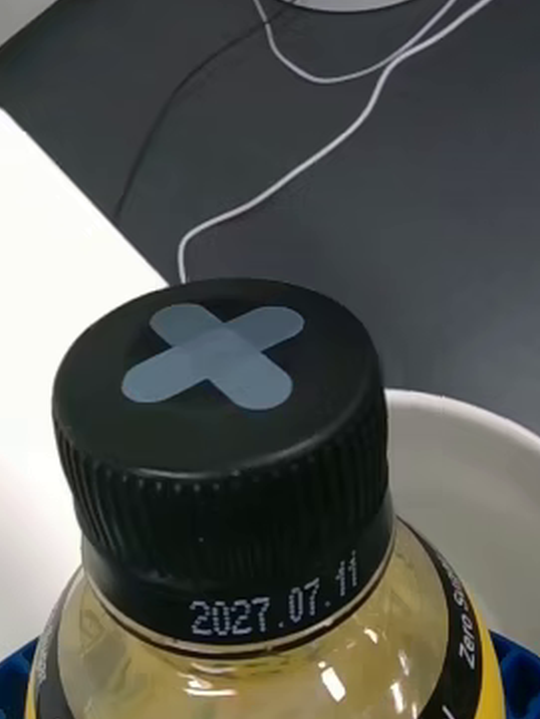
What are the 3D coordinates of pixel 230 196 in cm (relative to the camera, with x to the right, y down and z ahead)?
(-7.4, -30.5, 148.4)

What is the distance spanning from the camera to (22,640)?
1.645 ft

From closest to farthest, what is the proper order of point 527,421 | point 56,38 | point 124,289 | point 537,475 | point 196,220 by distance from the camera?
point 537,475 → point 124,289 → point 527,421 → point 196,220 → point 56,38

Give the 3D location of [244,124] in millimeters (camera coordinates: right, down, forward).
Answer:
(-50, -456, 1546)

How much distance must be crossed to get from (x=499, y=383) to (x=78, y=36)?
1.153 m

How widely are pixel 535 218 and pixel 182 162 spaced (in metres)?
0.664

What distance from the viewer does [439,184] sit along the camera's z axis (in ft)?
4.686

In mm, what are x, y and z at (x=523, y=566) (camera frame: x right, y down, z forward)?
(108, 89, 330)

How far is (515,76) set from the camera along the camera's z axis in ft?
4.912

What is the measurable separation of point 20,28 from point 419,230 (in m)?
0.996

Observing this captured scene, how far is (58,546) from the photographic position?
0.521 metres

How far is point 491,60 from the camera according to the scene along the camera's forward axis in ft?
4.987

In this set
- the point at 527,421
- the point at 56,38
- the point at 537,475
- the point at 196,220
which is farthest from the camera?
the point at 56,38

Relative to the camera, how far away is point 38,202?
0.628 metres

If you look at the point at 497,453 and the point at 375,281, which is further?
the point at 375,281

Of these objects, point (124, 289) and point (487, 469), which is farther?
point (124, 289)

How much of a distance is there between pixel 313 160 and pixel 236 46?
0.335m

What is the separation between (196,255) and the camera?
1.443 meters

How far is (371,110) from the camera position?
1514 millimetres

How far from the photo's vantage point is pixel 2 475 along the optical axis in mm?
546

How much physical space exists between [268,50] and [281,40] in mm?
37

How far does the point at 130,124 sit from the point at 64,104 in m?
0.160
